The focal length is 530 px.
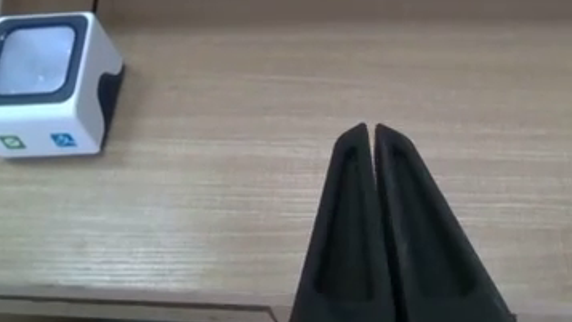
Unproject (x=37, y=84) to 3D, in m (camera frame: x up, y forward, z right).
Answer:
(0.064, 0.450, -0.203)

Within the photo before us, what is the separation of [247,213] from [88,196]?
0.450 feet

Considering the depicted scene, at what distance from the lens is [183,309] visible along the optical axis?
0.50 metres

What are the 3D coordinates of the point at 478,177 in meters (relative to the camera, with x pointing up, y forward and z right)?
(-0.013, 0.419, 0.159)

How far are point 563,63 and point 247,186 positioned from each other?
0.31 m

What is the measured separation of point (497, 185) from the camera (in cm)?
41.4

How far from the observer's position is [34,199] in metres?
0.46

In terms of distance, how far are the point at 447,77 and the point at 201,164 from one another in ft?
0.78

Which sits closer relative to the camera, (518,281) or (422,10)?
(518,281)

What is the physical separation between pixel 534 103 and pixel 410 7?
160 mm

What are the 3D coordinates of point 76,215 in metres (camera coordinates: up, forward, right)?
(-0.045, 0.444, -0.171)

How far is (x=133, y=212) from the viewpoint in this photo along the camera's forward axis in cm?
44.0

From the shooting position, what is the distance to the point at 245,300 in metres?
0.41

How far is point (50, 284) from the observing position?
417mm

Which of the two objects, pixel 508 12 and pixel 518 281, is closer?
pixel 518 281

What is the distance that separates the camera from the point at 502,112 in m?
0.45

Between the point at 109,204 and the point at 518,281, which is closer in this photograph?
the point at 518,281

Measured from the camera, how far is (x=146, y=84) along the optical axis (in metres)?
0.51

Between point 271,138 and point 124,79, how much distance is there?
16.5 centimetres

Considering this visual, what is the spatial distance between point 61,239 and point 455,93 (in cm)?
35.7

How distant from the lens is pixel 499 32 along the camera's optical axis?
0.50m
